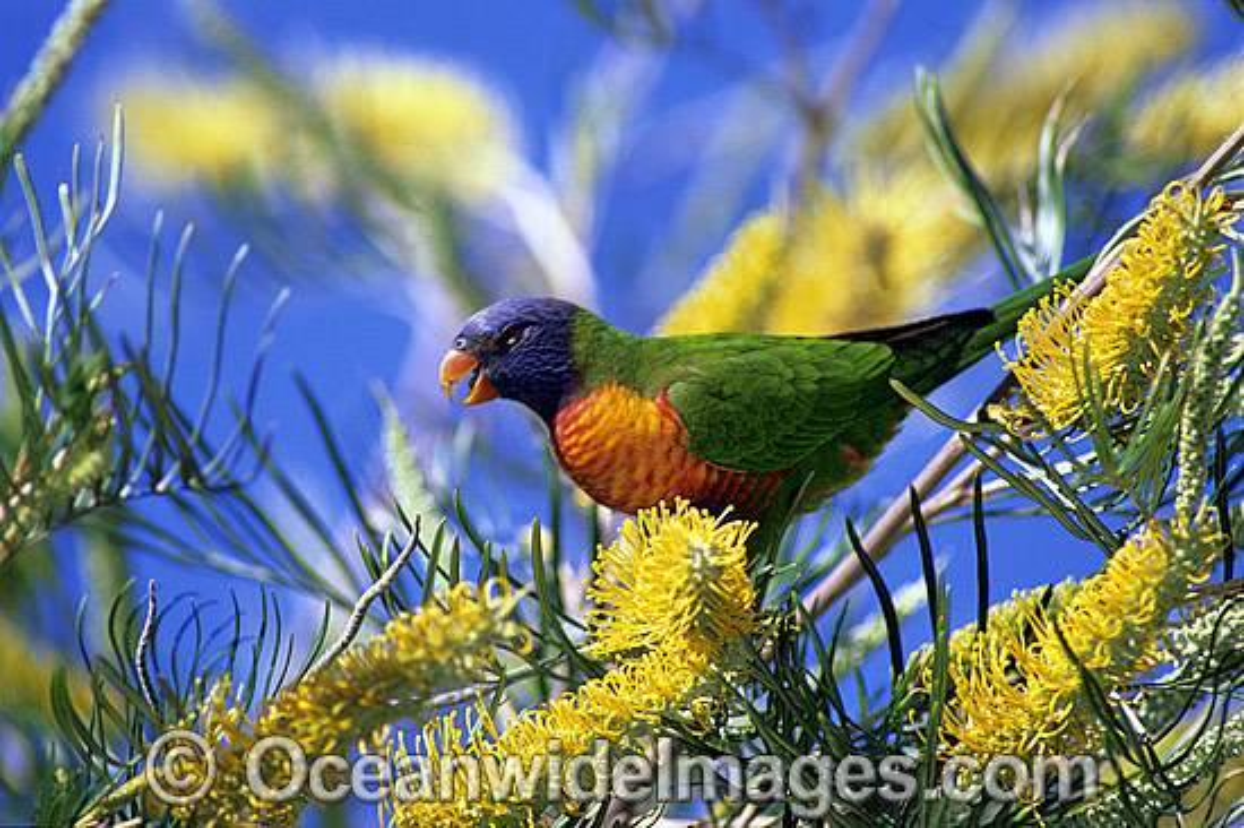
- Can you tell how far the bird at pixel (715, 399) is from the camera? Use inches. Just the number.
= 23.7
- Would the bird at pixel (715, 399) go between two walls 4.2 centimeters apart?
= No
